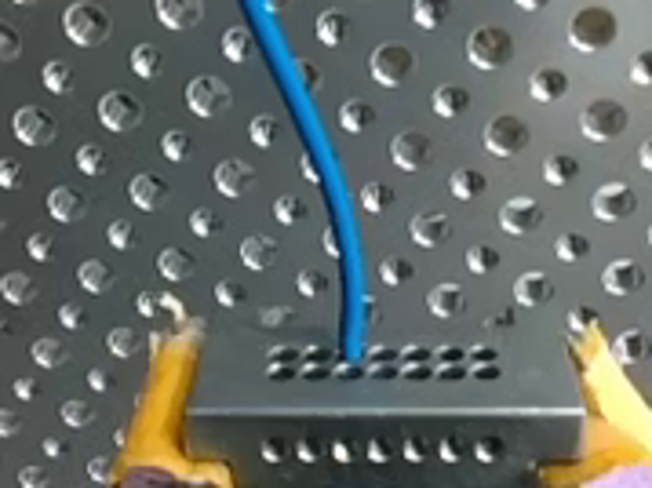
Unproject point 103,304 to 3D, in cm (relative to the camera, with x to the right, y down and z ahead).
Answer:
(-5.3, 1.4, 26.6)

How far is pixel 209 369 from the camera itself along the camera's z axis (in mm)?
119

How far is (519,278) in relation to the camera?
9.79 inches

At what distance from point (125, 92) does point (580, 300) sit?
0.367 feet

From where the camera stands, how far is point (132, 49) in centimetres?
22.8

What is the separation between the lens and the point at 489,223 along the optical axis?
24.1cm

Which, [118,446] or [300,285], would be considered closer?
[300,285]

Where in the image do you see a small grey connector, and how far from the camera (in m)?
[384, 406], 0.111 m

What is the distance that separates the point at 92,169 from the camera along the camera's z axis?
24.6cm

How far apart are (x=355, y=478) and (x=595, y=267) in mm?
143

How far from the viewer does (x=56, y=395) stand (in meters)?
0.28

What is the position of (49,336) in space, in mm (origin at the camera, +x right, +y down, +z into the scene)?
(-68, 23, 273)

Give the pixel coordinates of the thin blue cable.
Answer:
[293, 96]

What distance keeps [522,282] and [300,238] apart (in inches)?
2.06

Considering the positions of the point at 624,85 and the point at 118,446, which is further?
the point at 118,446

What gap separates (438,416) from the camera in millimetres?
110

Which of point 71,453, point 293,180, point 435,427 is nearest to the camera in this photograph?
point 435,427

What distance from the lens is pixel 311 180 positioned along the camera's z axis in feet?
0.79

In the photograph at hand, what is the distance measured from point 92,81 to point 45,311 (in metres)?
0.07
